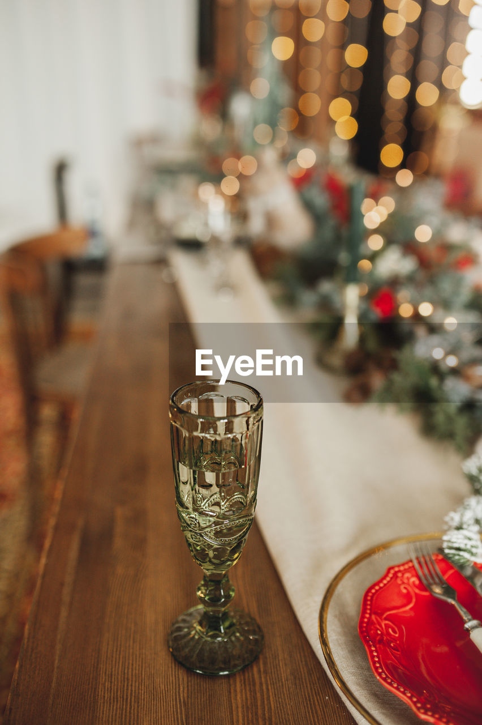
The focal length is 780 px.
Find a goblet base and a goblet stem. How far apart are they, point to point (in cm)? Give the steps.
Goblet base: pixel (215, 642), depth ≈ 56.7 cm
Goblet stem: pixel (215, 603), depth ≈ 56.7 cm
Gap in the image plane ≈ 2.9 cm
Depth gap = 56.7 - 56.7 = 0.0 cm
Straight-line distance = √(gap in the image plane² + depth gap²) = √(2.9² + 0.0²) = 2.9 cm
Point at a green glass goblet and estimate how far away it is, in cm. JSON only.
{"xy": [215, 517], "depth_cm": 53.6}
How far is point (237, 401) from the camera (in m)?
0.53
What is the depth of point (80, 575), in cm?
63.6
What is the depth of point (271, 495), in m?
0.72
